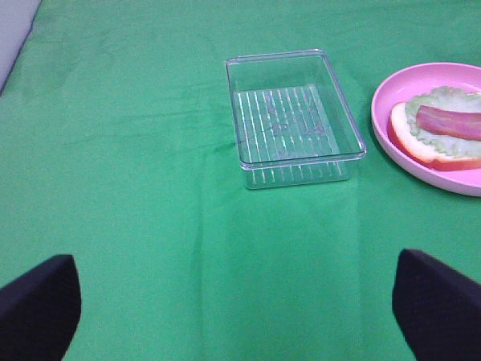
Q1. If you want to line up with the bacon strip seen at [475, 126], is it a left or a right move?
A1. right

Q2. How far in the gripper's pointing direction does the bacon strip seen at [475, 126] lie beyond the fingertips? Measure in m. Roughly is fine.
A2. 0.34 m

